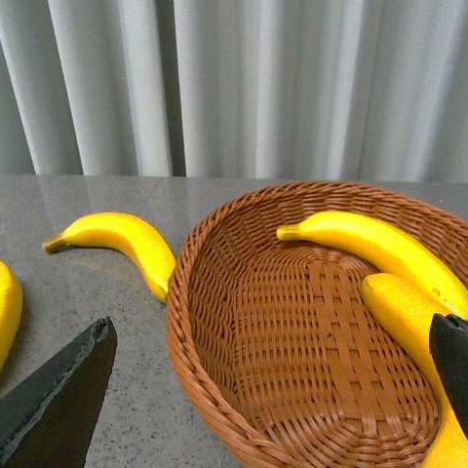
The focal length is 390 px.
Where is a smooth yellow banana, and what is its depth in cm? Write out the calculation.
Pixel: (364, 236)
Opposite edges: (306, 219), (465, 288)
Apparent span = sqrt((465 - 306)^2 + (288 - 219)^2) = 173 px
Actual span: about 15.3 cm
Depth = focal length * actual span / apparent span = 390 * 15.3 / 173 = 34.5 cm
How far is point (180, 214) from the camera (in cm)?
50.6
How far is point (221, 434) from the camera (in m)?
0.17
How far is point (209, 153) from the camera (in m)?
0.63
